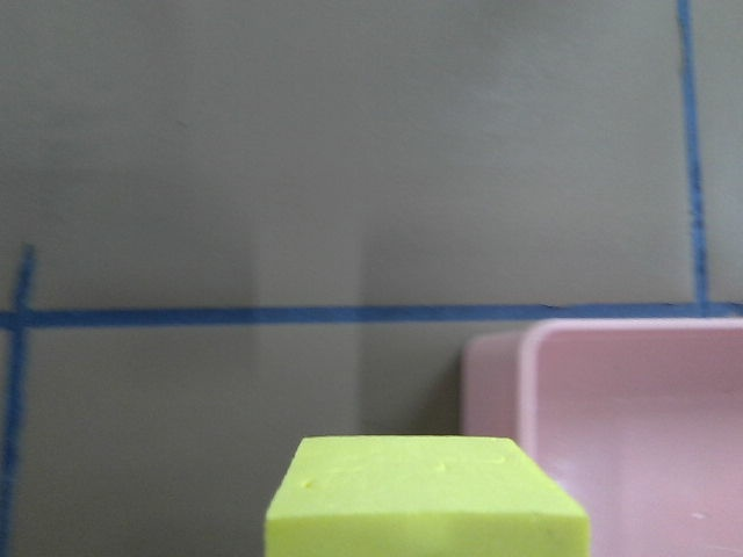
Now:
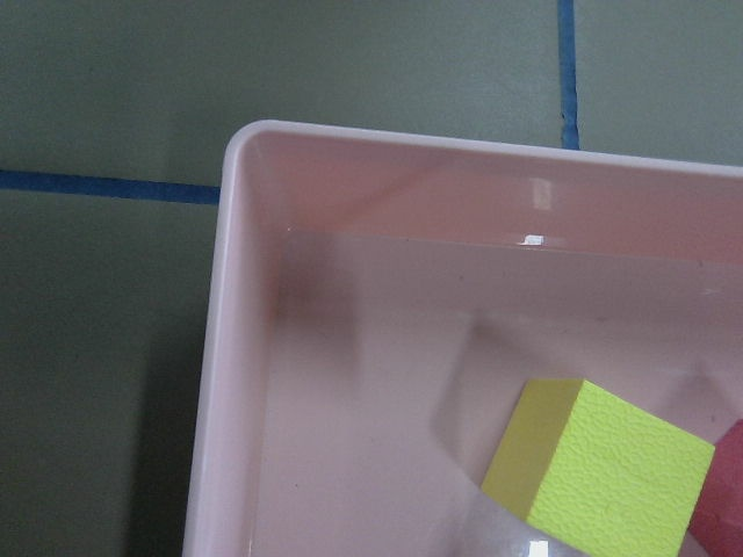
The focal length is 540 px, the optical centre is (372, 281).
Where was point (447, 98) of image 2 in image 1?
[622, 211]
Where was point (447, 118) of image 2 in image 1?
[624, 231]
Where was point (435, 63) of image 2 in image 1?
[609, 179]
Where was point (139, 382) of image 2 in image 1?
hidden
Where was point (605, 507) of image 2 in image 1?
out of view
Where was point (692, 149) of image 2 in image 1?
out of view
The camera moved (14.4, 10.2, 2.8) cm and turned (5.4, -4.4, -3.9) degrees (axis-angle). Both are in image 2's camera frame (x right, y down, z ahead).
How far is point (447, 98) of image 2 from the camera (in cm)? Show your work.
Match in image 1: (622, 211)
Lens distortion: small
Without the rotation = (622, 211) rotated by (-5.4, 4.4, 3.9) degrees = (675, 280)
Parallax in x = 675 - 447 = 228 px
Pixels from centre = 675 - 372 = 303 px
Depth = (focal length · move right - pixels from centre · move ahead) / parallax = (540 · 14.4 - 303 · 2.8) / 228 = (7776 - 848.4) / 228 = 6927.6 / 228 = 30.4 cm
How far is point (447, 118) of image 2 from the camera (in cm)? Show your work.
Match in image 1: (624, 231)
Lens distortion: small
Without the rotation = (624, 231) rotated by (-5.4, 4.4, 3.9) degrees = (677, 300)
Parallax in x = 677 - 447 = 230 px
Pixels from centre = 677 - 372 = 305 px
Depth = (focal length · move right - pixels from centre · move ahead) / parallax = (540 · 14.4 - 305 · 2.8) / 230 = (7776 - 854) / 230 = 6922 / 230 = 30.1 cm
